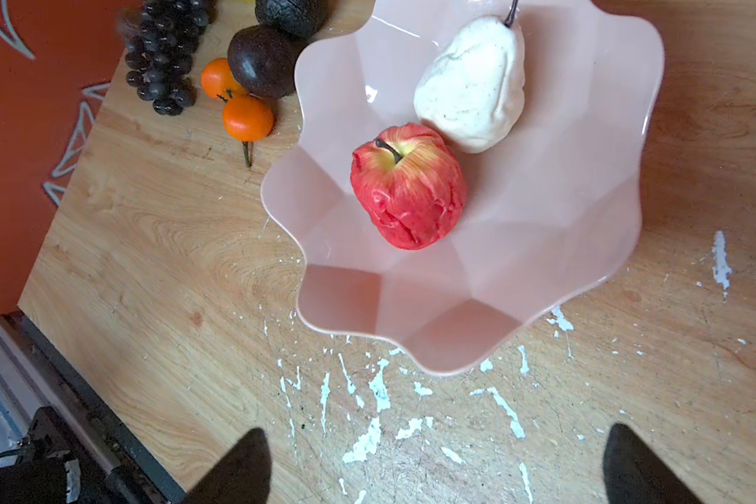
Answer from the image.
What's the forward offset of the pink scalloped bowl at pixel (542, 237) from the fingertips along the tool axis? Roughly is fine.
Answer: About 15 cm
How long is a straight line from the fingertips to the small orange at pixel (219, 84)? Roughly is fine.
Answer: About 41 cm
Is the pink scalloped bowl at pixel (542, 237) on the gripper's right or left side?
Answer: Right
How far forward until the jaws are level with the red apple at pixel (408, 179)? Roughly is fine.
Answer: About 16 cm
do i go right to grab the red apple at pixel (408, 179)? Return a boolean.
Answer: False
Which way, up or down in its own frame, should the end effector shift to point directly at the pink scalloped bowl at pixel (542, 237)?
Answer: Down
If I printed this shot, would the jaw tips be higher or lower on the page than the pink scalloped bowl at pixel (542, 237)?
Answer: Lower
